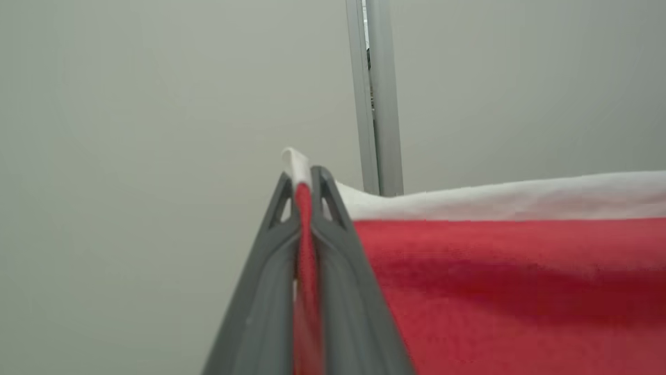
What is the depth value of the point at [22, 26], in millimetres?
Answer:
382
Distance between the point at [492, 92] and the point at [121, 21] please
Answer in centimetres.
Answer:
54.3
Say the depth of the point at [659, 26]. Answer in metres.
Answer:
0.535
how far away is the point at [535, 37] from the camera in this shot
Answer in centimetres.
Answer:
51.5
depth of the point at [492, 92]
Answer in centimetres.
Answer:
52.7
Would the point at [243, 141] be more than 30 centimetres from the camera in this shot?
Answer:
yes
